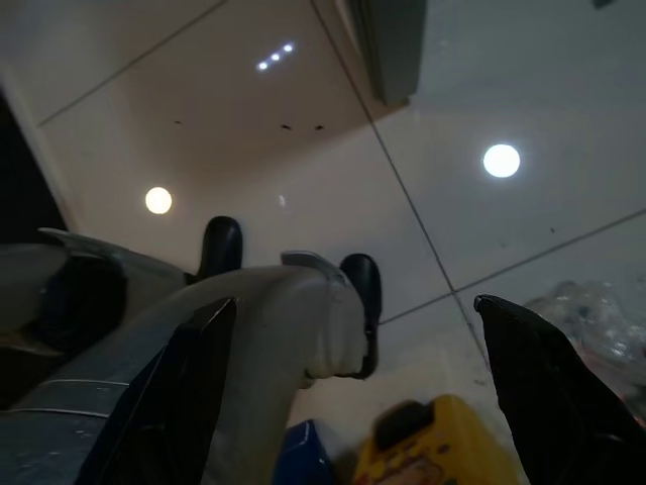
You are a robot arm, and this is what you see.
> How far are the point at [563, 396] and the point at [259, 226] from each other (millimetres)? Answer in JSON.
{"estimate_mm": 610}
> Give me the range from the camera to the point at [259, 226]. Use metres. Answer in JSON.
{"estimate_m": 0.667}
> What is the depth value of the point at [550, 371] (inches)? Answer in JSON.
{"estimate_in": 3.1}
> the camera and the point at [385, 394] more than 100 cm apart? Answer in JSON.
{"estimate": false}
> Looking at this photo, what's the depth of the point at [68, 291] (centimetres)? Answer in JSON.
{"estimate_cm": 32.5}
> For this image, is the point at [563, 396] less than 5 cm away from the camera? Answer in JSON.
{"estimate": false}
